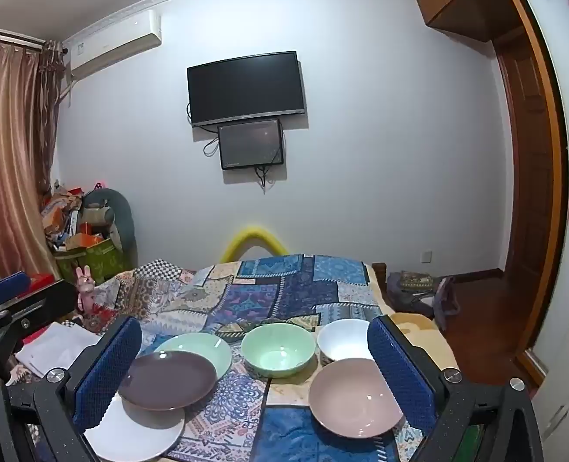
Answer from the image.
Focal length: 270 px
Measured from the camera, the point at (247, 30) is 148 centimeters away.
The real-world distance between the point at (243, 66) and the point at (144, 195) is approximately 115 centimeters.
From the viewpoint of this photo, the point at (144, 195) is 176 centimeters away.
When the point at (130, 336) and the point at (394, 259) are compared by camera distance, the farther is the point at (394, 259).
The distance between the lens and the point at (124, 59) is 151 centimeters.
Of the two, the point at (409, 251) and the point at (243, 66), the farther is the point at (409, 251).
